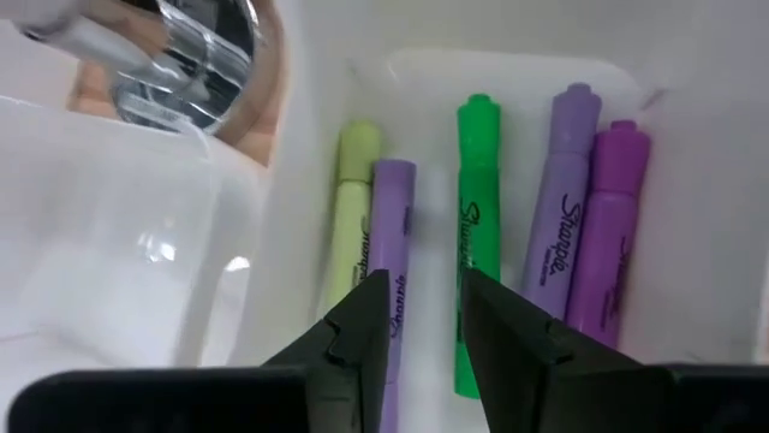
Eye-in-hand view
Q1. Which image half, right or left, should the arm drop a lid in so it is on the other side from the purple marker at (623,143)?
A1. Left

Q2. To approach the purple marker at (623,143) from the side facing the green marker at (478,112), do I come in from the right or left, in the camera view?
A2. Left

